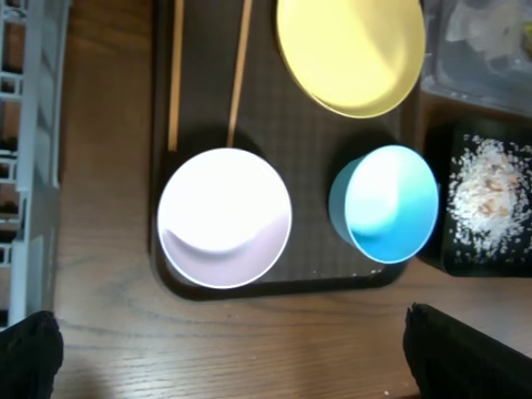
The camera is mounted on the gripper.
(1) need to line the fingers up with the thin wooden chopstick near x=242, y=49, which way, left or right? Answer in a sentence.
Solution: In the photo, the thin wooden chopstick near x=242, y=49 is found to the right of the gripper.
(2) I'm aiming for the black tray near x=306, y=139: left or right from here? Answer in a sentence.
Solution: Relative to the end effector, the black tray near x=306, y=139 falls on the right.
(3) Along the approach direction, how far must the gripper still advance to reach the thin wooden chopstick near x=242, y=49? Answer in a sentence.
Solution: The approach depth from the fingertips to the thin wooden chopstick near x=242, y=49 is about 12.2 inches.
(4) The gripper should point straight at the round yellow plate near x=353, y=40. How far must it move in each in-plane direction? Answer in a sentence.
Solution: In the wrist camera view, aligning the jaws with the round yellow plate near x=353, y=40 takes a move of 5.4 inches to the right and 2.2 inches up.
(5) In the wrist camera's image, what's the vertical gap between the thin wooden chopstick near x=242, y=49 and the gripper's pointing direction? Answer in a sentence.
Solution: To line the gripper up with the thin wooden chopstick near x=242, y=49 in its own frame, it must move 2.0 inches up.
